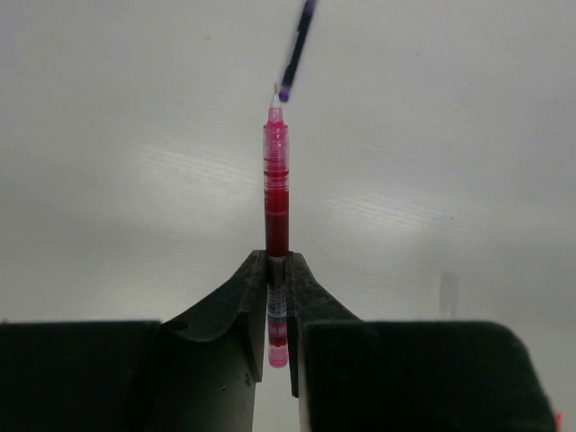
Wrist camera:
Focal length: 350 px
Query: Report the depth value at the spot at (427, 255). Measure in centimetres. Answer in a sentence.
Result: I'd estimate 31.3cm.
Query: What's the camera depth reading for the spot at (94, 187)? Measure in centimetres. Answer in a sentence.
Result: It's about 27.9cm away.
Query: Guess how far the spot at (207, 292) is from the lens. Measure in centimetres. Tell me briefly.
Result: Approximately 29.2cm.
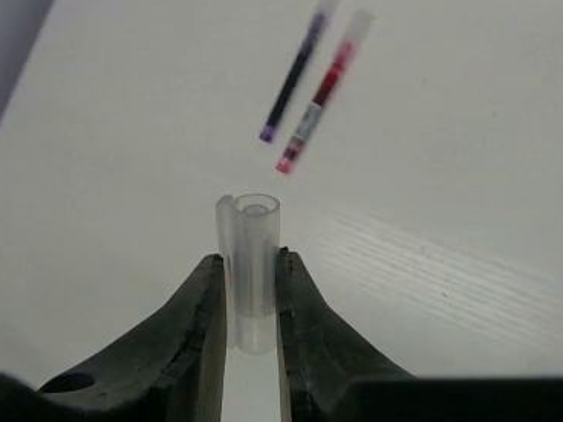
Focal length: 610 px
Query: Report the depth value at the spot at (72, 6). Measure in centimetres. Answer in a sentence.
Result: I'd estimate 63.5cm.
Query: What's the camera depth reading for the spot at (369, 207)? Measure in centimetres. Answer in a sentence.
Result: It's about 42.0cm away.
Query: Guess how far the spot at (485, 280) is from the lens. Measure in centimetres. Tell me briefly.
Result: Approximately 37.1cm.
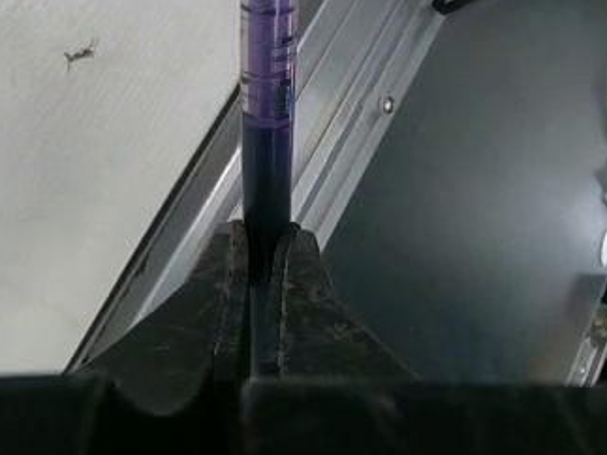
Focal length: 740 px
Query: Report the depth value at the spot at (239, 352). Measure in centimetres. Answer in a sentence.
Result: I'd estimate 8.6cm.
Query: What's the camera depth reading for the spot at (288, 78)? Measure in centimetres. Answer in a sentence.
Result: It's about 12.6cm away.
Query: Guess how far the spot at (141, 294) is from the lens. Measure in centimetres. Tell me briefly.
Result: Approximately 31.7cm.
